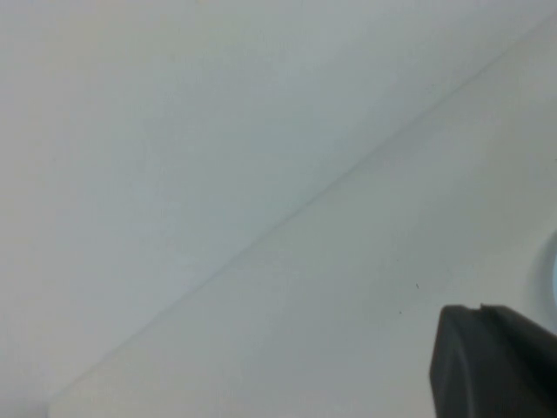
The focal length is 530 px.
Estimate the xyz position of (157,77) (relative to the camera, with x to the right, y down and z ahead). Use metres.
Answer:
(-0.114, -0.126, 0.492)

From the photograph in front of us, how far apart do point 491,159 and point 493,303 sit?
6.78 inches

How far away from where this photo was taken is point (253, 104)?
0.541m

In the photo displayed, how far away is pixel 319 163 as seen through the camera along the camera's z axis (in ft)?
2.003

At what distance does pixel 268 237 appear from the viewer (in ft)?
2.079

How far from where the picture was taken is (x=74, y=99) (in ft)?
1.557

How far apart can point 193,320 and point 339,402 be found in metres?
0.225

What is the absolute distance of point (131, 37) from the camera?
1.527ft

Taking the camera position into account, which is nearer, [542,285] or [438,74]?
[542,285]

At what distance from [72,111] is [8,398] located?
34.9 cm

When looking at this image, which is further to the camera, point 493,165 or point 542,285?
point 493,165

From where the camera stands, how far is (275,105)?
0.552m

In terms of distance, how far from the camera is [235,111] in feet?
1.765

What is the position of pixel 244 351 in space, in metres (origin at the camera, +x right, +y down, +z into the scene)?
(-0.035, 0.136, 0.526)

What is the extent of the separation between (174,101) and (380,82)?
0.230m

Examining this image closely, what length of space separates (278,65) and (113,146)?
180mm

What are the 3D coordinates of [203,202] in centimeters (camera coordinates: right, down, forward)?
(-8.5, -1.3, 57.8)

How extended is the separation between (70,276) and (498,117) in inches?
19.10

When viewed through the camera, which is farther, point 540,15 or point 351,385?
point 540,15

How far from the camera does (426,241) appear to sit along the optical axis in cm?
50.3

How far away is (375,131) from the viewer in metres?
0.618
